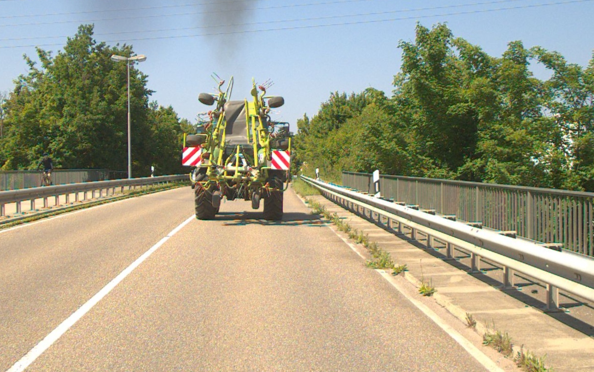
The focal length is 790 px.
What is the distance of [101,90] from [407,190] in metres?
36.5

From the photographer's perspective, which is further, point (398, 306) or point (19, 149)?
point (19, 149)

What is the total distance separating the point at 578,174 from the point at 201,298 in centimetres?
1626

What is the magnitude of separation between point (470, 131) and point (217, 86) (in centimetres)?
1132

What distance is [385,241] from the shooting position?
14690mm

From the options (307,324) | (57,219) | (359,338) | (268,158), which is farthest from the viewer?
(57,219)

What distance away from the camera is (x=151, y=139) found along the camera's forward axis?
7547cm

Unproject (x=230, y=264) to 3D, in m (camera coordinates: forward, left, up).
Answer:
(11.91, 1.01, -1.13)

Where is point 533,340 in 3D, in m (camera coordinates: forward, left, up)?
(6.66, -1.95, -1.21)

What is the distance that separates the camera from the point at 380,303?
8.79 m

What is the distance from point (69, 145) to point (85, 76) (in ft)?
22.7

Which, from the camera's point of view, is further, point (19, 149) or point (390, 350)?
point (19, 149)

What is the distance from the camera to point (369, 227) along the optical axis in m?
17.6

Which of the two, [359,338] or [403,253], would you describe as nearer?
[359,338]

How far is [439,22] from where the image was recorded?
27016mm

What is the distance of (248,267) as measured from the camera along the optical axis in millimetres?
11609

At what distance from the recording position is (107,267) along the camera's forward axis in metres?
11.5

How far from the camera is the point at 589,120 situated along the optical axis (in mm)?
22523

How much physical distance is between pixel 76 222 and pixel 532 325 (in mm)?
14472

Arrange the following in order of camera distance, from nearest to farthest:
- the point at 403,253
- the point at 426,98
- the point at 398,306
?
the point at 398,306 < the point at 403,253 < the point at 426,98

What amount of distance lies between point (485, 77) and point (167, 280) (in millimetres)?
15979

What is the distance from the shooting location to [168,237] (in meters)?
16.0

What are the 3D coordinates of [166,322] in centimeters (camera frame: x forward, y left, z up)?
(771, 128, -127)
